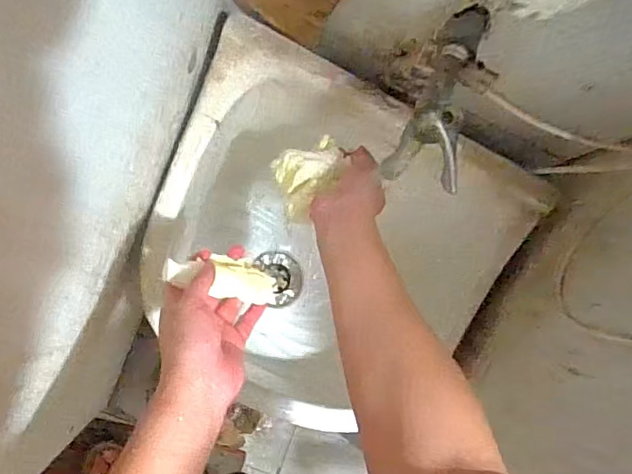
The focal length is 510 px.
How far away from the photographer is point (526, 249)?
25.54 inches

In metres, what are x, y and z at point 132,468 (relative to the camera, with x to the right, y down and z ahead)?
(-0.121, 0.152, 0.309)

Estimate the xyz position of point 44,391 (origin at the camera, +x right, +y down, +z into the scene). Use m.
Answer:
(-0.240, 0.136, 0.412)

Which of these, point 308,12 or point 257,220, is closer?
point 308,12

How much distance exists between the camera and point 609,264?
55.0 centimetres

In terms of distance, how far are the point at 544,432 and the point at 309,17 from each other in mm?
476

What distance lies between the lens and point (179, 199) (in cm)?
60.3

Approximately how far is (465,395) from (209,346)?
0.181 meters

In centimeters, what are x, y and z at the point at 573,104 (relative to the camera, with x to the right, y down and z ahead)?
(25.6, -13.0, 58.1)

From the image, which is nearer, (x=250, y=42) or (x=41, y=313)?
(x=41, y=313)

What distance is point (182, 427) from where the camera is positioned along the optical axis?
12.96 inches

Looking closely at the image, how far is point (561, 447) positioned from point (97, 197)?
47.4cm

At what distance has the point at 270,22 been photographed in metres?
0.568

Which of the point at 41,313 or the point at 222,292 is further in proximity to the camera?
the point at 222,292

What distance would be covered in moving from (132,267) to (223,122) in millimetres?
214

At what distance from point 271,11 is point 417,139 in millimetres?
220

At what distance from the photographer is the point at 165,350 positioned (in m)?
0.368

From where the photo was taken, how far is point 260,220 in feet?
2.801

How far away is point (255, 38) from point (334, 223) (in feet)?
0.771

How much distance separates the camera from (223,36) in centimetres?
57.4

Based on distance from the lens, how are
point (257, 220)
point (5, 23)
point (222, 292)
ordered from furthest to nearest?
point (257, 220)
point (222, 292)
point (5, 23)

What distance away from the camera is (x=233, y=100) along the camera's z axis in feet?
1.958

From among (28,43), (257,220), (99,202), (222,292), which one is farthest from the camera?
(257,220)
